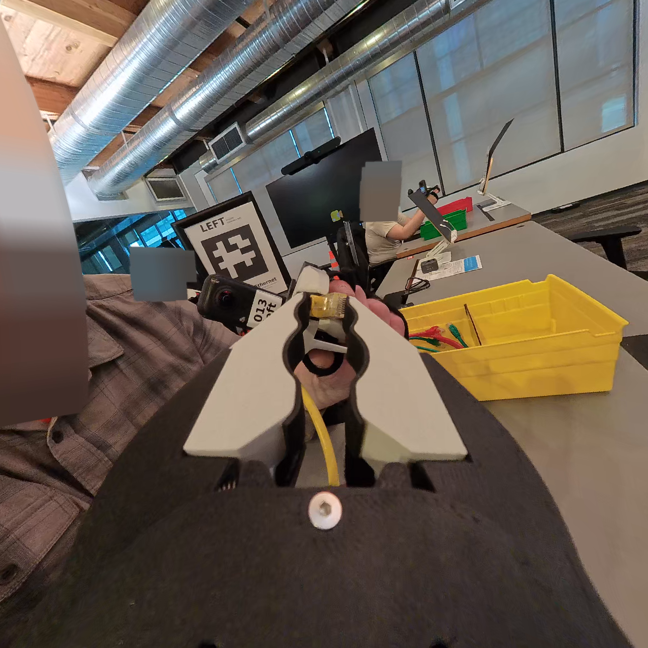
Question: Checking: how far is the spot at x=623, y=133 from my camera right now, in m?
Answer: 3.479 metres

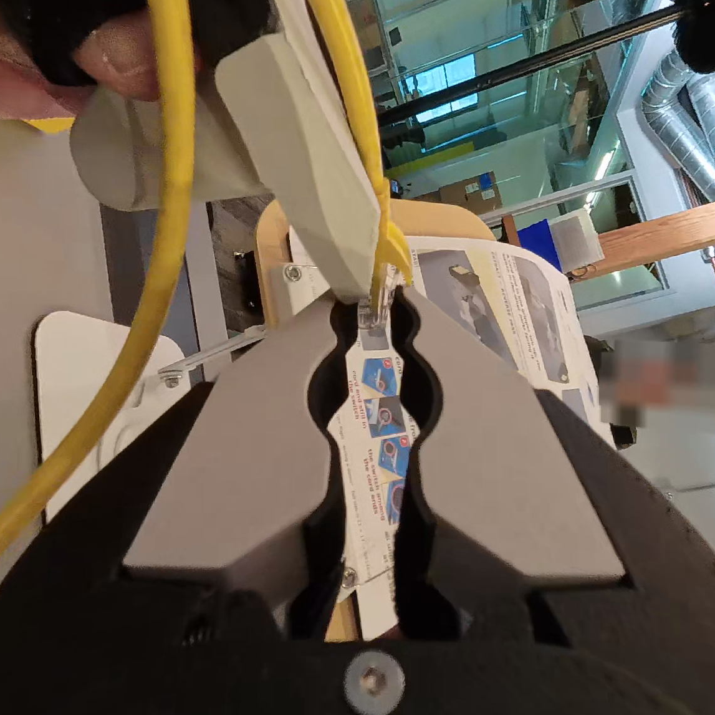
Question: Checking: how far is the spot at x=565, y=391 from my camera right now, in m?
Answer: 0.473 metres

